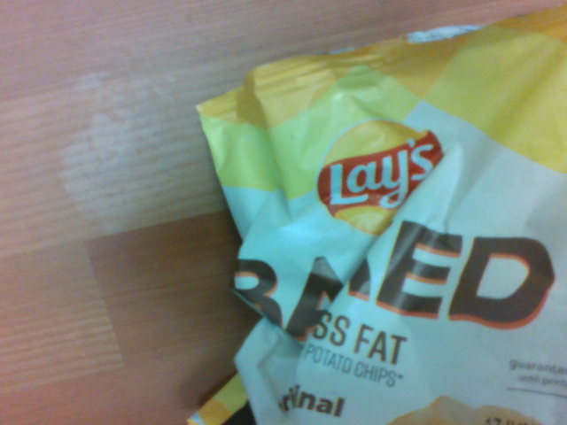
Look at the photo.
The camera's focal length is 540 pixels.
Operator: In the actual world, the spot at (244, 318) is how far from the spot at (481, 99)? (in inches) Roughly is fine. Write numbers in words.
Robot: Three inches.
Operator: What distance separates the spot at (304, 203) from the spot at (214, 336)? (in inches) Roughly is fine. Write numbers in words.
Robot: Two inches.
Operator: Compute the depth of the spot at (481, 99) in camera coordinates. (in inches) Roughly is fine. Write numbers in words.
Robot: Four inches.
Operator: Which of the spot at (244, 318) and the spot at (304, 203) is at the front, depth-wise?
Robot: The spot at (304, 203).
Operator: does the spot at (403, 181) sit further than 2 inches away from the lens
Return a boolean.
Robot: True
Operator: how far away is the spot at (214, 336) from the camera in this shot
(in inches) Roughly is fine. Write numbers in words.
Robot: Six inches.
